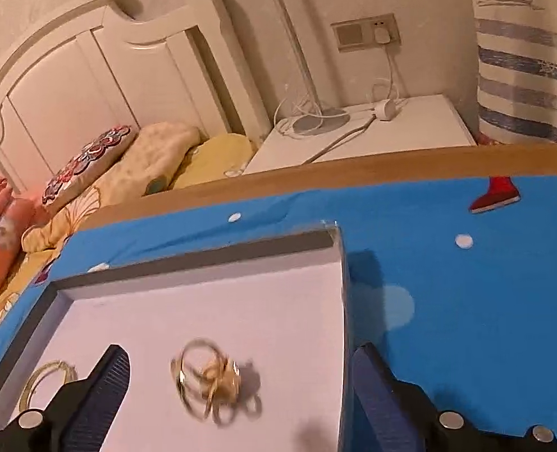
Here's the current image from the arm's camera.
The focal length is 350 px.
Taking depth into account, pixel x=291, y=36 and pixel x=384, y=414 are 90 centimeters apart.
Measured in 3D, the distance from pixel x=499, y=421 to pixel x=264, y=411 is 12 centimeters.
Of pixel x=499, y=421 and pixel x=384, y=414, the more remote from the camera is pixel x=499, y=421.
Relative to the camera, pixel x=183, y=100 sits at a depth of 103 centimeters.
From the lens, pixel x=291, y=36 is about 80 centimeters away.
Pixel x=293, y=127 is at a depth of 91 centimeters.
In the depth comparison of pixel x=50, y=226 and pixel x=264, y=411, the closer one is pixel x=264, y=411.
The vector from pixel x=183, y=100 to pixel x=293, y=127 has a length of 38 centimeters.
